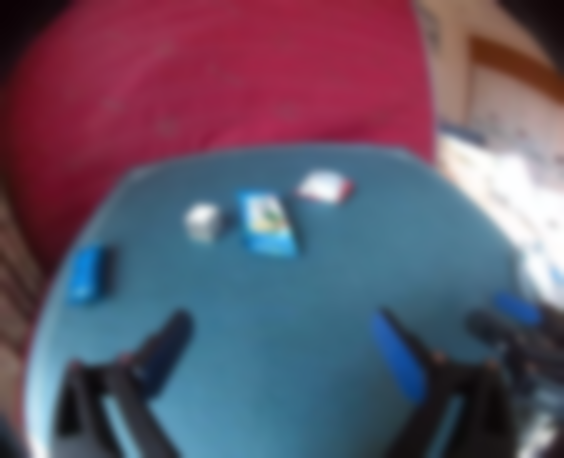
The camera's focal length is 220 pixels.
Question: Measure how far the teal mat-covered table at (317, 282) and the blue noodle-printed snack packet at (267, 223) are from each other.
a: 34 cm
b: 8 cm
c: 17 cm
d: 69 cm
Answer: b: 8 cm

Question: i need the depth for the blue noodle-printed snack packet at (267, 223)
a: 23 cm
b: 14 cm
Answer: a: 23 cm

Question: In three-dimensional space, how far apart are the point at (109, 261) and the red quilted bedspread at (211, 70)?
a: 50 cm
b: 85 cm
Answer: a: 50 cm

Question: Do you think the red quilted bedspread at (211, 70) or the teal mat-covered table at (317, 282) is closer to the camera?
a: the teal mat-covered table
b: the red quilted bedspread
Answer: a: the teal mat-covered table

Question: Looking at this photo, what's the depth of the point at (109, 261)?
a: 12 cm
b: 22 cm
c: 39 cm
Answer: b: 22 cm

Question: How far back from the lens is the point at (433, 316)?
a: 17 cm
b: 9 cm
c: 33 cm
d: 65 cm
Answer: a: 17 cm

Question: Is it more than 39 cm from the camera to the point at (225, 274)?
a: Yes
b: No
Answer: b: No

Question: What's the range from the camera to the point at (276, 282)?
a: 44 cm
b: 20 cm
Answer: b: 20 cm

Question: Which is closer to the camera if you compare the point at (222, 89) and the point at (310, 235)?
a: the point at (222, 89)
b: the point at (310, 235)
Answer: b: the point at (310, 235)

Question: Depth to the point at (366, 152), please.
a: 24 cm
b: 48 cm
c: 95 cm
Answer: b: 48 cm

